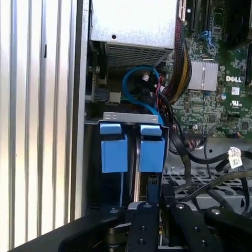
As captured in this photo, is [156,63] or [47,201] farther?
[47,201]

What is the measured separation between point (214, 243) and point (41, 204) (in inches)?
12.26

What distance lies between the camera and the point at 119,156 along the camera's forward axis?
16.7cm

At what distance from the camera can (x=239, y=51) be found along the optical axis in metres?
0.302

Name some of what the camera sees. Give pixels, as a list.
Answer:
- blue wire [125,83]

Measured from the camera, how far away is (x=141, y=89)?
0.778ft

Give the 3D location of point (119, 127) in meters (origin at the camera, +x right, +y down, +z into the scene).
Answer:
(-0.004, 0.001, 0.162)

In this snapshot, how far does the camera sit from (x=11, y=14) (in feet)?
0.980

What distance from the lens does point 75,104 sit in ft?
0.491

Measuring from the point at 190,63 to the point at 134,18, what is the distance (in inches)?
3.79

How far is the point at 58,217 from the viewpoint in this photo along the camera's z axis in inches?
13.02

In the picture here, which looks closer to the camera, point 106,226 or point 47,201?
point 106,226

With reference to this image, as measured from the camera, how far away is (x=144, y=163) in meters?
0.169

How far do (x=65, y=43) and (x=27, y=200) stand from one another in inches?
9.54

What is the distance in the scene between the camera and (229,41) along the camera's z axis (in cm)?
27.4

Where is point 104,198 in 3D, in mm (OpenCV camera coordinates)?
(-26, 88, 254)

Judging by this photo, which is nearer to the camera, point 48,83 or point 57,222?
point 48,83

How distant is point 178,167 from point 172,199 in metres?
0.211
